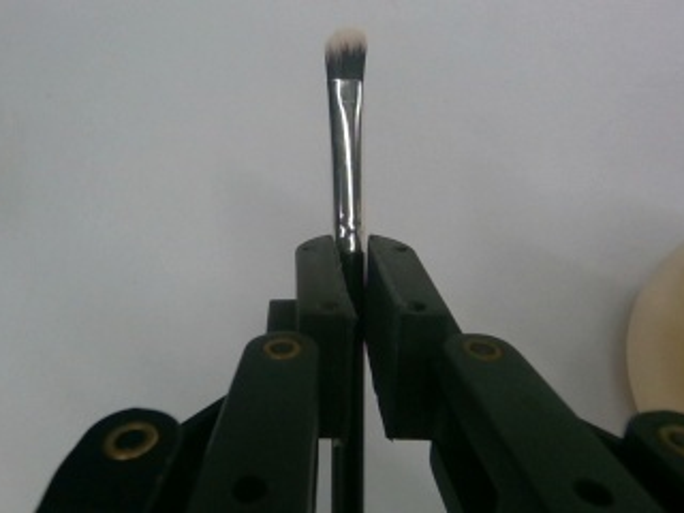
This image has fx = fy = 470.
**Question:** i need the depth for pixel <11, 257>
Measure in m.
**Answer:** about 0.202 meters

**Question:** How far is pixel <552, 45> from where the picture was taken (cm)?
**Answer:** about 20.6 centimeters

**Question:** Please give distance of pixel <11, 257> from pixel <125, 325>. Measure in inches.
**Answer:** about 2.8 inches

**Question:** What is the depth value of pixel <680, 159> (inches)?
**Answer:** about 7.2 inches

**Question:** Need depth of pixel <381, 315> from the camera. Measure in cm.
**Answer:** about 8.7 centimeters

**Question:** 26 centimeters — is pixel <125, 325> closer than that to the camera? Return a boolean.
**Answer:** true

